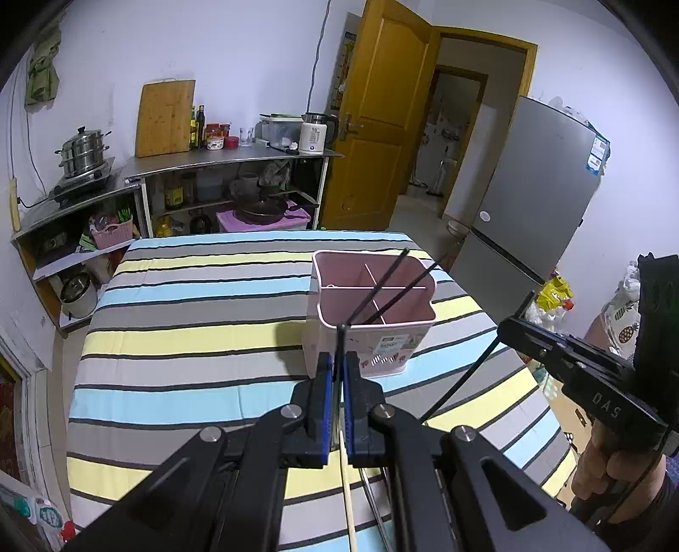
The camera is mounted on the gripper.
<question>Give the depth of the pink divided utensil holder at (384,346) relative to the camera. Answer in a sentence.</question>
<answer>The distance from the camera to the pink divided utensil holder at (384,346) is 30.7 cm.</answer>
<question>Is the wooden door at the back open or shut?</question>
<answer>The wooden door is standing open.</answer>
<question>distance the striped tablecloth at (191,340) and the pink divided utensil holder at (384,346)
Answer in a sentence.</question>
<answer>A straight line from the striped tablecloth at (191,340) to the pink divided utensil holder at (384,346) would be 26.4 cm long.</answer>
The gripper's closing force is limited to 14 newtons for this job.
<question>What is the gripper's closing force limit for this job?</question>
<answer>14 newtons</answer>
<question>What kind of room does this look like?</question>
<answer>A home kitchen</answer>
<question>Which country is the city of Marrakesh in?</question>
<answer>Marrakesh is in Morocco.</answer>
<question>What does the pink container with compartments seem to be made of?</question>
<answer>It seems to be made of plastic.</answer>
